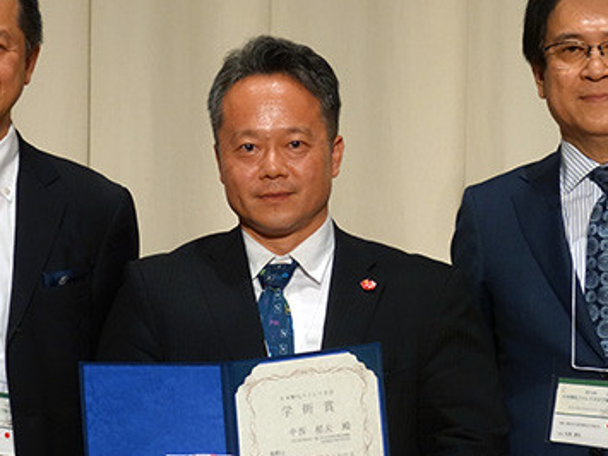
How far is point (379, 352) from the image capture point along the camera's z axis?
1737 mm

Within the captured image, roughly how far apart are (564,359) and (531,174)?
0.37 m

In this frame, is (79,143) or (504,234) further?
(79,143)

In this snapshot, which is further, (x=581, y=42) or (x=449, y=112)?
(x=449, y=112)

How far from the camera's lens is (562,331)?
80.8 inches

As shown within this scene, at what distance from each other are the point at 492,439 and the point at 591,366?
253mm

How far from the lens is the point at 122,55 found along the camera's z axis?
318cm

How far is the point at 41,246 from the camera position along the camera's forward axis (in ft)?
6.79

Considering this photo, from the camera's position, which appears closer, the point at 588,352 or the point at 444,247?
the point at 588,352

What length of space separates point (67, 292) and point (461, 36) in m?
1.49

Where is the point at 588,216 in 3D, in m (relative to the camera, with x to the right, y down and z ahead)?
(0.50, -0.02, 2.14)

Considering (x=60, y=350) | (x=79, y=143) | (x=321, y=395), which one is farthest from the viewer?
(x=79, y=143)

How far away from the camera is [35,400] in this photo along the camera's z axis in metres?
1.98

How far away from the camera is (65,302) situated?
6.79 feet

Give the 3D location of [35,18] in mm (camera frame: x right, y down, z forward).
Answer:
(-485, -378, 2179)

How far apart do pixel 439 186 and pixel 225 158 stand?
4.20 ft

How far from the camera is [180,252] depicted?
78.7 inches

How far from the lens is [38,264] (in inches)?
80.8

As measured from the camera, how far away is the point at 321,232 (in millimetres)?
1972

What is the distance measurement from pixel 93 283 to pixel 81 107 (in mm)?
1079

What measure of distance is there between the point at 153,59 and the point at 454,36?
793 mm

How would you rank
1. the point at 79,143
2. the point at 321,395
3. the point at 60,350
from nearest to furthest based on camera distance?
1. the point at 321,395
2. the point at 60,350
3. the point at 79,143

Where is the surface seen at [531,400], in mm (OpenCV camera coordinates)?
(390, 295, 2052)
